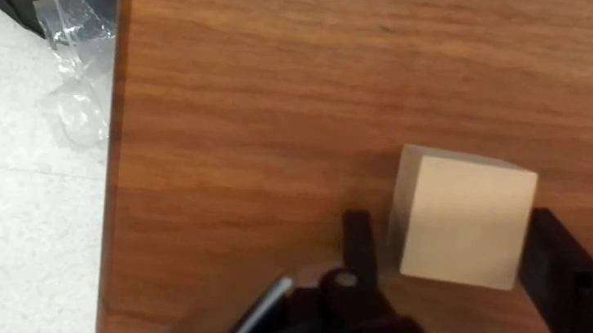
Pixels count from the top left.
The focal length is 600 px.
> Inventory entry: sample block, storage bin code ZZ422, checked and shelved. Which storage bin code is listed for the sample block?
The storage bin code listed is ZZ422.
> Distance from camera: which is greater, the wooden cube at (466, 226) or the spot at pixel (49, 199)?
spot at pixel (49, 199)
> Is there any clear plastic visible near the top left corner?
Yes, some crinkled clear plastic is visible there.
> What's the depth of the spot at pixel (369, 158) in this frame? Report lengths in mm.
173
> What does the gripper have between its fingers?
A pale, light-tan block is between the gripper's dark fingers.
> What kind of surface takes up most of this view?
Most of the view is a brown surface with a wood-grain pattern.
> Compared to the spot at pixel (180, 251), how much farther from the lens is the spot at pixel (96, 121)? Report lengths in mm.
633
